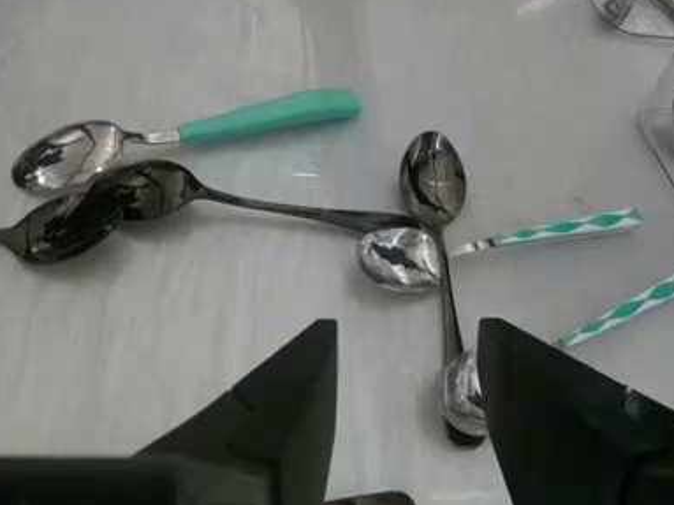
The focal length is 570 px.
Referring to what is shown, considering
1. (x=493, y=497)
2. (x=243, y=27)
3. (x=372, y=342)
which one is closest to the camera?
(x=493, y=497)

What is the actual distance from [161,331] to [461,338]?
14.0 centimetres

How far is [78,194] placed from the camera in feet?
0.902

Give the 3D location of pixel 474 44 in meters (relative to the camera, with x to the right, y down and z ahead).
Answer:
(0.099, -0.150, 0.405)

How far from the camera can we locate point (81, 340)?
251 millimetres

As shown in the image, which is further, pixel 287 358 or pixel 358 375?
pixel 358 375

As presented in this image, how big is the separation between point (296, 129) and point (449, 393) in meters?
0.180

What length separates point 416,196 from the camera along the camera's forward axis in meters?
0.302

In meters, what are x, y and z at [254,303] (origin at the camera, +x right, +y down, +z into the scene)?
(-0.039, 0.024, 0.271)

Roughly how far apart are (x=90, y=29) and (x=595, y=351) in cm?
35.3

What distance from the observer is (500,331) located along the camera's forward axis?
0.319 feet

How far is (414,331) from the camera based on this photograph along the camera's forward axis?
27.3 centimetres

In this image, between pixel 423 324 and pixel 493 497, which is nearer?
pixel 493 497

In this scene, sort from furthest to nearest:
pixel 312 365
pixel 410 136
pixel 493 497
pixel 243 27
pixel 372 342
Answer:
pixel 243 27 → pixel 410 136 → pixel 372 342 → pixel 493 497 → pixel 312 365

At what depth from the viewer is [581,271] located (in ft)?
1.002

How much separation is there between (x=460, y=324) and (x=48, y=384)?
0.607 feet

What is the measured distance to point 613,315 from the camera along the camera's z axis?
11.22 inches

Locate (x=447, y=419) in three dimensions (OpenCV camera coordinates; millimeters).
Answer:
(46, 69, 235)

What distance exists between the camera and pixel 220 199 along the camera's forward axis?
29.3 cm

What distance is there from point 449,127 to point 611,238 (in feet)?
0.383

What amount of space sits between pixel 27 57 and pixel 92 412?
228 millimetres

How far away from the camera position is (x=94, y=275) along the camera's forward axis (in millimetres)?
268

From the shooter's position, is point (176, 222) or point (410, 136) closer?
point (176, 222)
